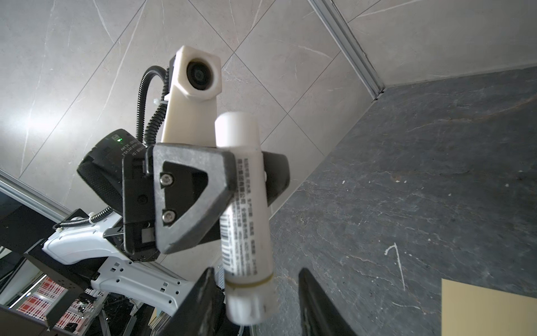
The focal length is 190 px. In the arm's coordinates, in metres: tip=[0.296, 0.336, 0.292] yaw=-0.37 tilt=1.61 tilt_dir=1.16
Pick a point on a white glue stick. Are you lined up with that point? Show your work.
White glue stick: pixel (247, 232)
Going straight down, the gripper lands at: (254, 275)
Offset right in the image ≈ 0.014 m (measured in the arm's xy plane; from this camera angle, the point appears left of the landing spot)
Offset up in the image ≈ 0.001 m
Image right, in the arm's axes = (cos(yaw), sin(yaw)) = (cos(-0.37), sin(-0.37)) = (0.932, -0.362)
Image up, in the arm's axes = (-sin(yaw), cos(yaw)) = (0.362, 0.932)
Move = offset right × image right + offset up × image up = 0.014 × (0.932, -0.362) + 0.001 × (0.362, 0.932) = (0.013, -0.004) m
Goal = tip + move = (0.296, 0.336) + (0.013, -0.004) = (0.309, 0.332) m
Distance to move = √(0.013² + (-0.004)²) = 0.014 m
Lined up (within 0.02 m)? 0.014 < 0.02, so yes
